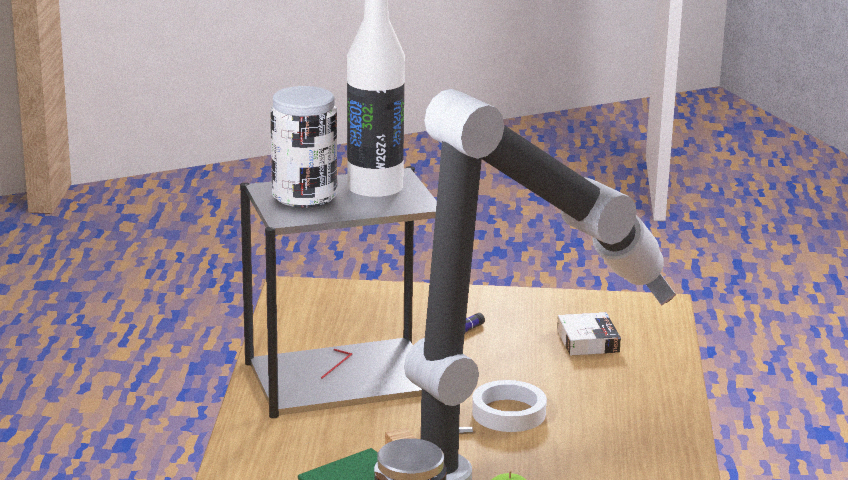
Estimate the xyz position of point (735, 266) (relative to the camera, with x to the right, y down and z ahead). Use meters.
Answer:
(0.805, 0.068, 4.604)

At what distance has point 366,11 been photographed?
2316 millimetres

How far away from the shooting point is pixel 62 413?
151.61 inches

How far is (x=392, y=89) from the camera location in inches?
91.99

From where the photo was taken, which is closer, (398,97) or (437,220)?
(437,220)

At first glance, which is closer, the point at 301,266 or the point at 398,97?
the point at 398,97

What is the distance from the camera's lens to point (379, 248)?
4.67 m

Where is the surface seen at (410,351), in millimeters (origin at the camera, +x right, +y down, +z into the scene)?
(-16, 136, 2171)

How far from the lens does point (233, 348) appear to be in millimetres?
4141

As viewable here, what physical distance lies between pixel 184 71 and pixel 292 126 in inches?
110.87

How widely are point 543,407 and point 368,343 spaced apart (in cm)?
31.5

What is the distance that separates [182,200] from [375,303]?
7.585 ft

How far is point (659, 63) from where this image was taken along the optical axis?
4897 mm

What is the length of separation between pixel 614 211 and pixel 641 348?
503 millimetres

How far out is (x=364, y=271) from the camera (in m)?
4.54

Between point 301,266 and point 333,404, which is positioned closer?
point 333,404

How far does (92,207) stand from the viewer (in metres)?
4.89

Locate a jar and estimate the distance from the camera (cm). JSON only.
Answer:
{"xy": [303, 146], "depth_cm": 231.1}
